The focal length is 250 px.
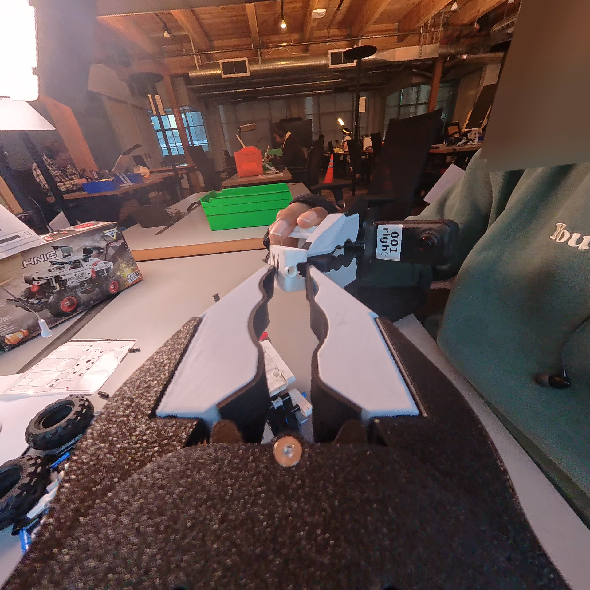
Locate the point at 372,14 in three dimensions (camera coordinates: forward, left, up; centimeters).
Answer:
(432.3, -135.5, 489.2)

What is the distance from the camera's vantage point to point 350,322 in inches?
3.69

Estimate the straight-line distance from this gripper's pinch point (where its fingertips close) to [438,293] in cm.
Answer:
39.8

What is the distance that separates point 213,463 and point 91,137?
5.205 meters

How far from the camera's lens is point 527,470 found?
8.18 inches

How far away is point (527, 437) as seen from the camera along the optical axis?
22.2 cm

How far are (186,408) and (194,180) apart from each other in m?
5.036

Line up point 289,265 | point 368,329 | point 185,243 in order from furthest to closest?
point 185,243
point 289,265
point 368,329

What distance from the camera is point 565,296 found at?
20.6 cm

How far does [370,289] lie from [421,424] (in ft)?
1.298

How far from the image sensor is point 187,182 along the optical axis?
4.409m

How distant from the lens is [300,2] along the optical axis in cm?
434.3

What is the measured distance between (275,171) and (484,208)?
3239 mm

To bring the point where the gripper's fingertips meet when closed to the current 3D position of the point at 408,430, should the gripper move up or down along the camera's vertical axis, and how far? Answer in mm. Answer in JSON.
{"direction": "down", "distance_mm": 47}

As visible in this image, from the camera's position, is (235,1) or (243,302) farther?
(235,1)

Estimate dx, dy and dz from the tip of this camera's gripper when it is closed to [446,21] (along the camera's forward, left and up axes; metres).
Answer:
(4.593, -2.913, 5.226)

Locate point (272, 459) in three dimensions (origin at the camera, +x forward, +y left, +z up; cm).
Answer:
(5.1, 0.5, -3.4)

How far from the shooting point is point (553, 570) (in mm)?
41

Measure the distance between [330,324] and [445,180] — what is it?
3445 millimetres

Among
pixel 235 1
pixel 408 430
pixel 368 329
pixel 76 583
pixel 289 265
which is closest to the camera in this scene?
pixel 76 583

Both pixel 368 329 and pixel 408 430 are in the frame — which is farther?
pixel 368 329

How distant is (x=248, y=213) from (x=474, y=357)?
0.705 metres

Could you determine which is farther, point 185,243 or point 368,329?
point 185,243

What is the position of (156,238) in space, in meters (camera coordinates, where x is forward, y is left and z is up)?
(0.792, 0.444, 0.179)

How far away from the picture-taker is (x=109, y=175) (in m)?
2.889

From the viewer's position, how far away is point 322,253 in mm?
175

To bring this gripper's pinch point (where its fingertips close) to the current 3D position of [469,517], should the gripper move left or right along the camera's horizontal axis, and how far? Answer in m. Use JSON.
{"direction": "right", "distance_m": 0.031}
